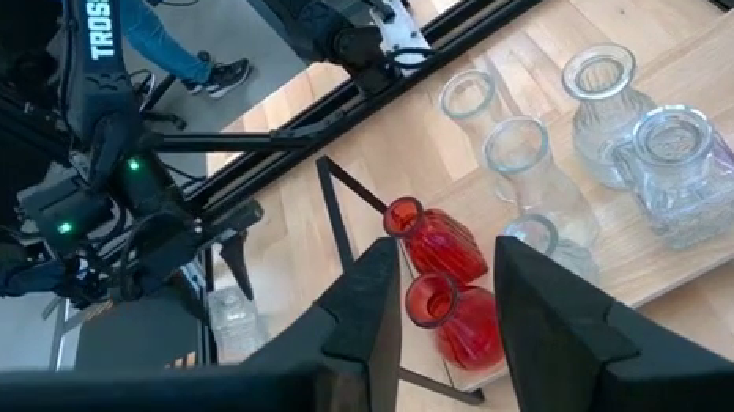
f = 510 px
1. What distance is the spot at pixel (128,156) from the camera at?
51.5 centimeters.
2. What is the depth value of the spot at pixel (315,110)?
76.7 centimeters.
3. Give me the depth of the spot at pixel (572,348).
6.7 centimeters.
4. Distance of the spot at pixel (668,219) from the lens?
33.1 centimeters.
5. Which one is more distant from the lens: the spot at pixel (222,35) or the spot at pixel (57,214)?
The spot at pixel (222,35).
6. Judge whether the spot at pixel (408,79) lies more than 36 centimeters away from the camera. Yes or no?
Yes.
